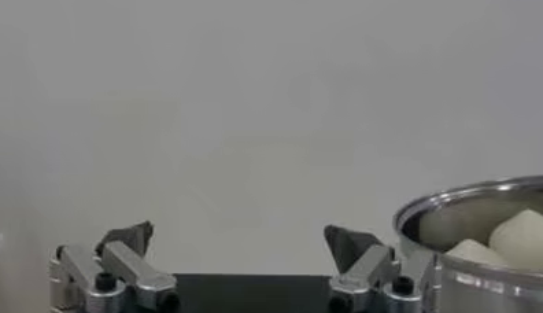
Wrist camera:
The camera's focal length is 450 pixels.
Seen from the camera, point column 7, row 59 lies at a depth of 30.5 inches.
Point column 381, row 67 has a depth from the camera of 27.6 inches.
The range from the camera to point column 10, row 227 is 32.9 inches.
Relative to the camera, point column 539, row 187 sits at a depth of 20.1 inches.
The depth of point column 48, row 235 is 32.6 inches.
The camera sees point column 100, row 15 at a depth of 29.2 inches.
